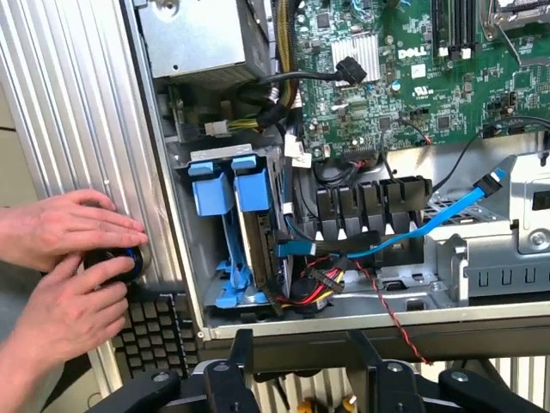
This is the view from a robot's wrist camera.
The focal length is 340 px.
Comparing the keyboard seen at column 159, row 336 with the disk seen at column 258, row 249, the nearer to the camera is the disk.
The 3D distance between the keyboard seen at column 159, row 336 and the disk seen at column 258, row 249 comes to 26.2 centimetres.
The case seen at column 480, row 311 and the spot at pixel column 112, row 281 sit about 37.3 centimetres from each other.
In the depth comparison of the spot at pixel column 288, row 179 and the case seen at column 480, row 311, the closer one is the case seen at column 480, row 311.
